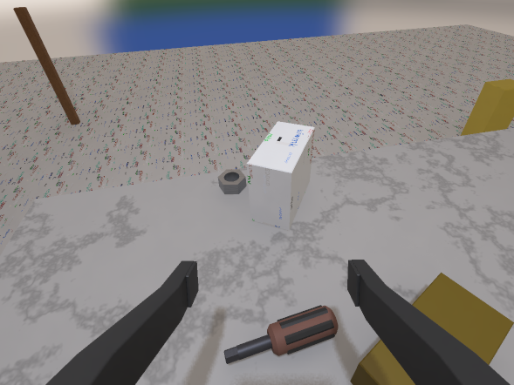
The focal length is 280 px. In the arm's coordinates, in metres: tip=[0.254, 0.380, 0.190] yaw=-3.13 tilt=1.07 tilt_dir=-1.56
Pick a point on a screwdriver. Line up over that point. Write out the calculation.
Screwdriver: at (290, 334)
Where the gripper would land if lowered vertically: (273, 343)
Gap right in the picture: about 0.013 m
Gap up in the picture: about 0.005 m
Picture right, in the arm's axes = (cos(yaw), sin(yaw)) = (cos(-3.13), sin(-3.13)) = (-1.000, -0.012)
Picture up, in the arm's axes = (-sin(yaw), cos(yaw)) = (0.012, -1.000)
Move = gap right * picture right + gap up * picture up = 0.013 * (-1.000, -0.012) + 0.005 * (0.012, -1.000) = (-0.013, -0.005) m
New position = tip + move = (0.254, 0.380) + (-0.013, -0.005) = (0.241, 0.375) m
Distance to move = sqrt((-0.013)^2 + (-0.005)^2) = 0.014 m
Lined up to begin with (within 0.02 m)? 0.014 < 0.02, so yes
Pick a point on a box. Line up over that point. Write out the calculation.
Box: at (280, 174)
Where the gripper would land if lowered vertically: (273, 343)
Gap right in the picture: about 0.010 m
Gap up in the picture: about 0.129 m
Picture right, in the arm's axes = (cos(yaw), sin(yaw)) = (cos(-3.13), sin(-3.13)) = (-1.000, -0.012)
Picture up, in the arm's axes = (-sin(yaw), cos(yaw)) = (0.012, -1.000)
Move = gap right * picture right + gap up * picture up = 0.010 * (-1.000, -0.012) + 0.129 * (0.012, -1.000) = (-0.008, -0.129) m
New position = tip + move = (0.254, 0.380) + (-0.008, -0.129) = (0.246, 0.251) m
Distance to move = sqrt((-0.008)^2 + (-0.129)^2) = 0.129 m
Lined up to begin with (within 0.02 m)? 0.129 >= 0.02, so no
